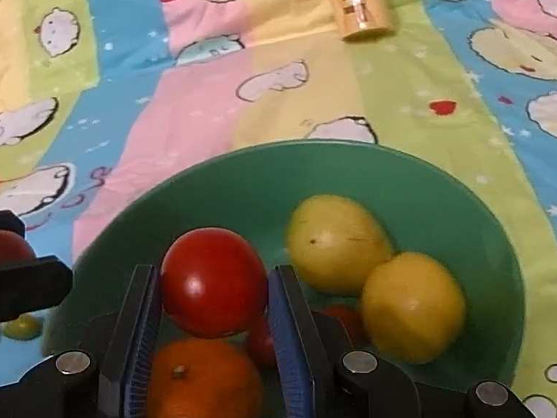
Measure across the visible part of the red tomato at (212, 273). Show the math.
Physical span ≈ 3.2 cm
Endpoints: (209, 227), (218, 338)
Span in the image = √((218 − 209)² + (338 − 227)²) = 111 px
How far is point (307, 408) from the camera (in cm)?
7.1
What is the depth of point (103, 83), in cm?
62.8
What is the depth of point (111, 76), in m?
0.636
